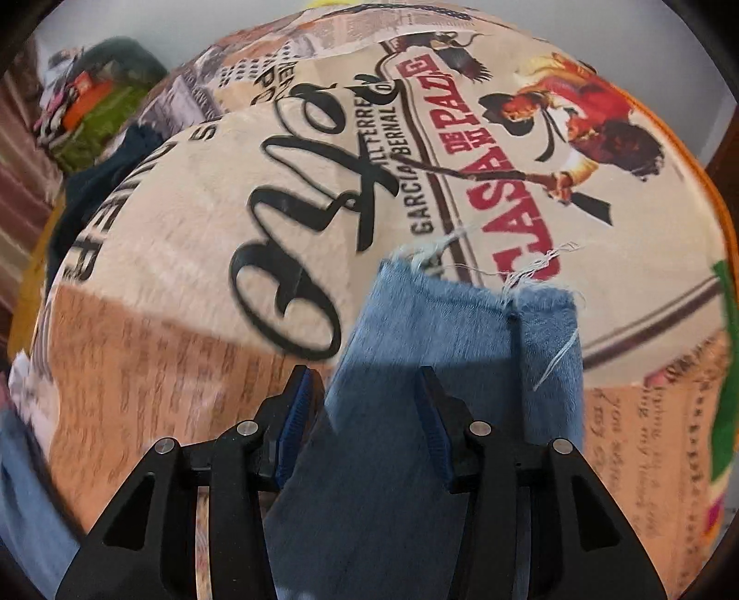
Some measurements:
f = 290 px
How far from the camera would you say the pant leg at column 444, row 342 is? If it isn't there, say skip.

12.1 cm

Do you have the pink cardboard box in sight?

no

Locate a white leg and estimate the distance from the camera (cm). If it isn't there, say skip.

skip

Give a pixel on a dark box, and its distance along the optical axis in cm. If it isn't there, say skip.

skip

